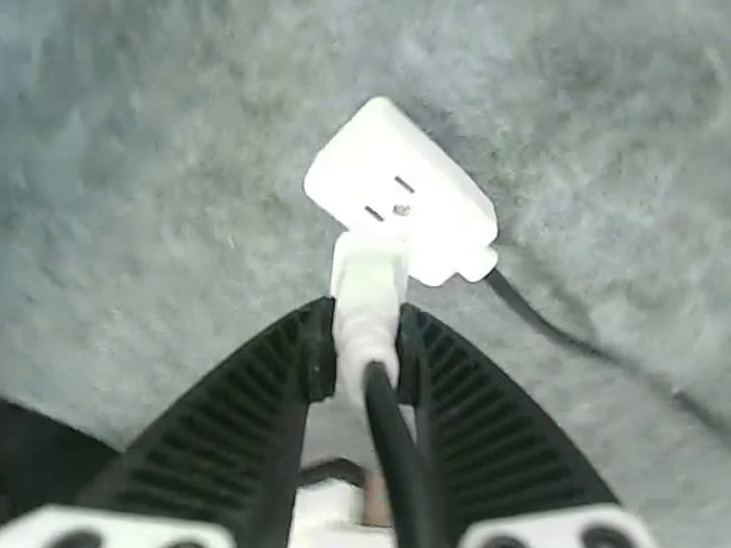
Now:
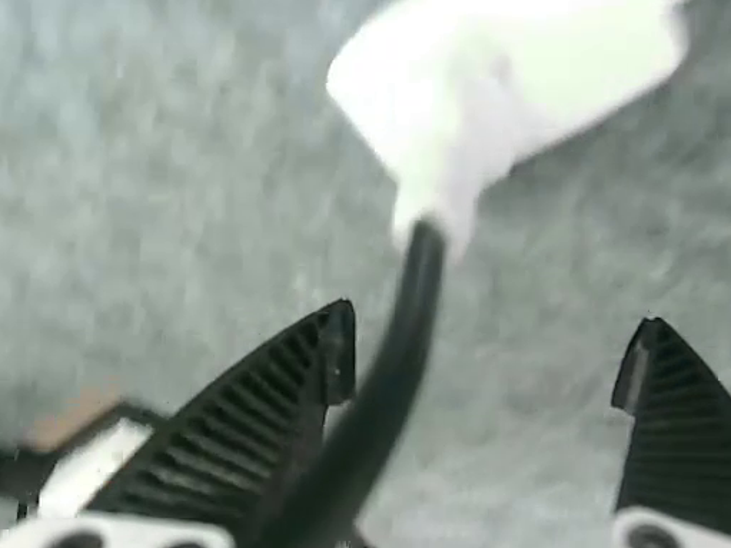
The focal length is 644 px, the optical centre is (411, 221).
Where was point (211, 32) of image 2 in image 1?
[628, 255]
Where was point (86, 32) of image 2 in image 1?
[550, 232]
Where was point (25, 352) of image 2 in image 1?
hidden
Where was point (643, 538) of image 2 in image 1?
on the gripper
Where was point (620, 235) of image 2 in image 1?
out of view
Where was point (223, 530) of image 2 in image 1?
on the gripper
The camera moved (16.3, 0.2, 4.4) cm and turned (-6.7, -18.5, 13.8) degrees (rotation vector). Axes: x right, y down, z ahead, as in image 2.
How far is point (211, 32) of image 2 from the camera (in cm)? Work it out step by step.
Match in image 1: (628, 255)
Lens distortion: small
With the camera's turn undone = (628, 255) rotated by (6.7, 18.5, -13.8) degrees = (891, 87)
Parallax in x = 891 - 211 = 680 px
Pixels from centre = 891 - 411 = 480 px
Depth = (focal length × move right - pixels from centre × move ahead) / parallax = (644 × 16.3 - 480 × 4.4) / 680 = (10497.2 - 2112) / 680 = 8385.2 / 680 = 12.3 cm
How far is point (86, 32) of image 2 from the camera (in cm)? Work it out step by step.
Match in image 1: (550, 232)
Lens distortion: small
With the camera's turn undone = (550, 232) rotated by (6.7, 18.5, -13.8) degrees = (782, 87)
Parallax in x = 782 - 86 = 696 px
Pixels from centre = 782 - 411 = 371 px
Depth = (focal length × move right - pixels from centre × move ahead) / parallax = (644 × 16.3 - 371 × 4.4) / 696 = (10497.2 - 1632.4) / 696 = 8864.8 / 696 = 12.7 cm
